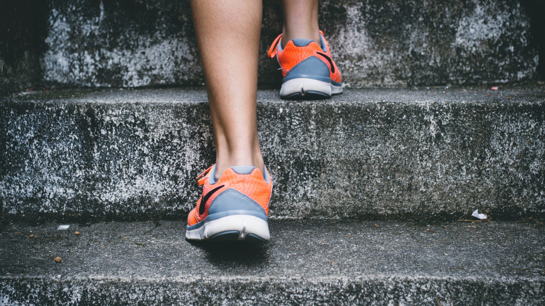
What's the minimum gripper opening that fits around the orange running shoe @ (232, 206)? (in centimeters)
Just about 11.3 cm.
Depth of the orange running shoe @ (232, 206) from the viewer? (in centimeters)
Roughly 46.2 cm.
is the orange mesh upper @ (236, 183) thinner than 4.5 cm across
no
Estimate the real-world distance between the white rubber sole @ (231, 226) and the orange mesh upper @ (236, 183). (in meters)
Estimated: 0.057 m.
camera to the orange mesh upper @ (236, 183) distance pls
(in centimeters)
The camera is 47.6 cm from the orange mesh upper @ (236, 183).
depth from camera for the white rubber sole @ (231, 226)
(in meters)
Somewhere near 0.449 m.
